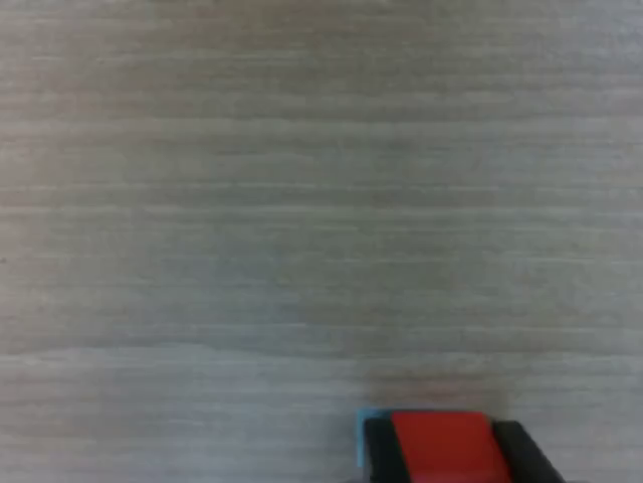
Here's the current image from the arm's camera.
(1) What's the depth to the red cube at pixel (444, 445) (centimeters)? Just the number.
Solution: 15.0
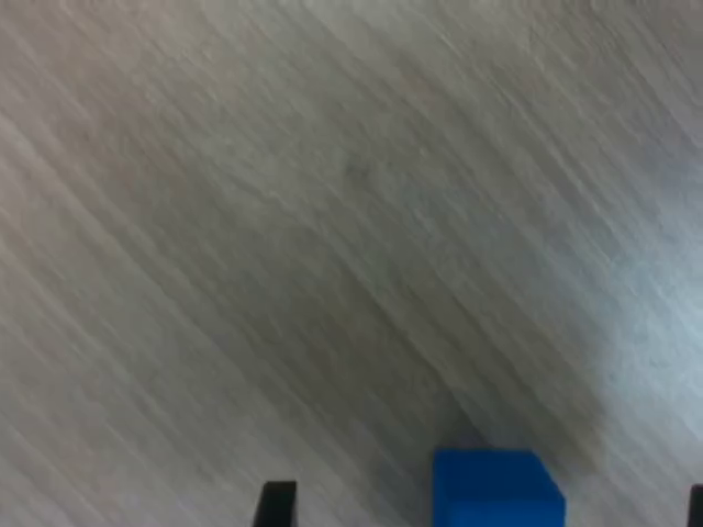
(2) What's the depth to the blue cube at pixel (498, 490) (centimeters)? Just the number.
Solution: 15.2
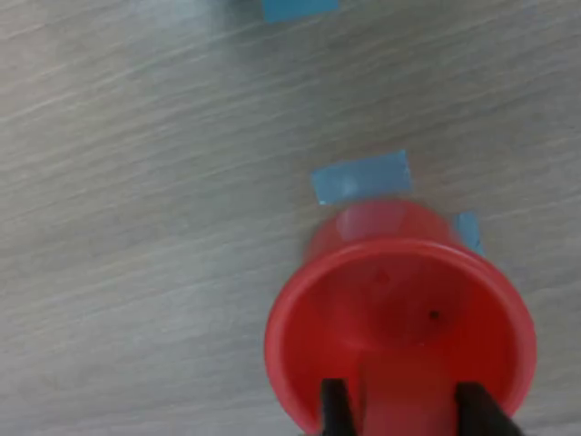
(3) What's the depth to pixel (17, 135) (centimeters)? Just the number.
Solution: 26.5
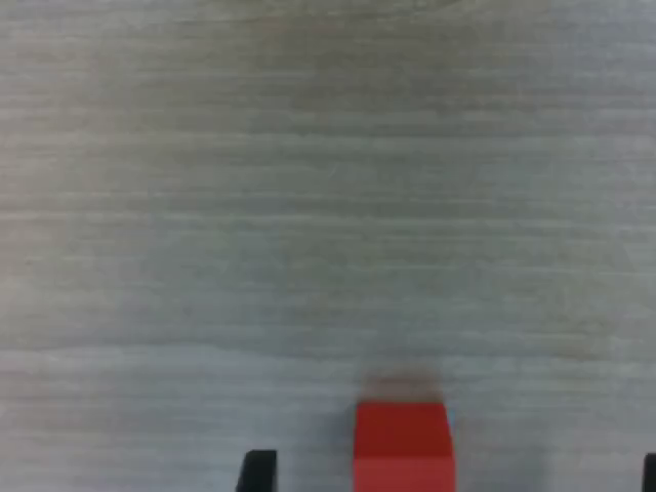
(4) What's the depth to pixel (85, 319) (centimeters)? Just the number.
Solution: 18.0
